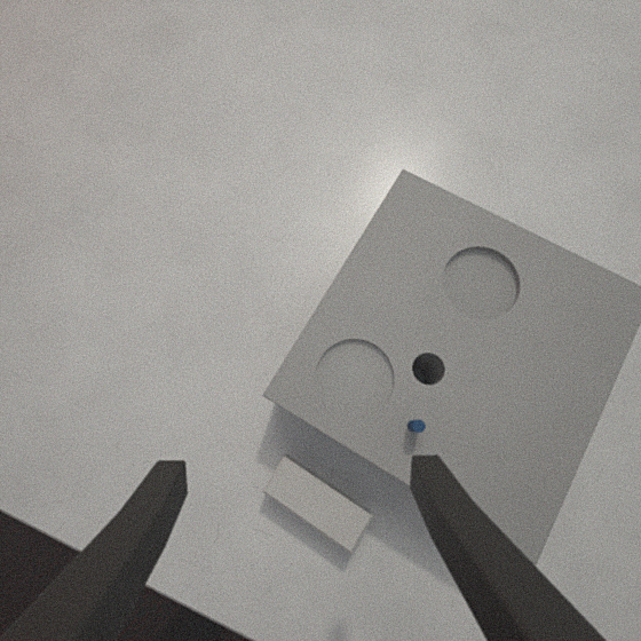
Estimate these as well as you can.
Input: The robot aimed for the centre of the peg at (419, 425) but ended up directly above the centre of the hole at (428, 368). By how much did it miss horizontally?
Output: Approx. 3.1 cm.
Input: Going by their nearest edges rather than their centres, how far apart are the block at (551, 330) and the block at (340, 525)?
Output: Approx. 2.4 cm.
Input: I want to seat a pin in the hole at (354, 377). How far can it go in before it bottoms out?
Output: Approx. 0.3 cm.
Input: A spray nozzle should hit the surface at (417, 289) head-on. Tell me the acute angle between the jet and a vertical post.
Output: Approx. 0 deg.
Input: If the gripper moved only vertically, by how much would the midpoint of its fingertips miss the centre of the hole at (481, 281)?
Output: Approx. 13.2 cm.
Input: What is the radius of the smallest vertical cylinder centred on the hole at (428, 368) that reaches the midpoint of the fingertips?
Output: Approx. 7.6 cm.
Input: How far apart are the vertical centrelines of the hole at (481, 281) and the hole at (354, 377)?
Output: Approx. 8.9 cm.
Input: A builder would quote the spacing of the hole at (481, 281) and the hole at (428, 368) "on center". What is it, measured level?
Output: Approx. 5.8 cm.
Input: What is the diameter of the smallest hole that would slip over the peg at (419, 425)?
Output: Approx. 0.6 cm.
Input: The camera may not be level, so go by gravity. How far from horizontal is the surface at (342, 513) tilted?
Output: Approx. 0 deg.
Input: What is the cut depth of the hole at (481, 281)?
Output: Approx. 0.5 cm.
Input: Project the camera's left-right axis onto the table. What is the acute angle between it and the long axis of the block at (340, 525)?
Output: Approx. 32 deg.
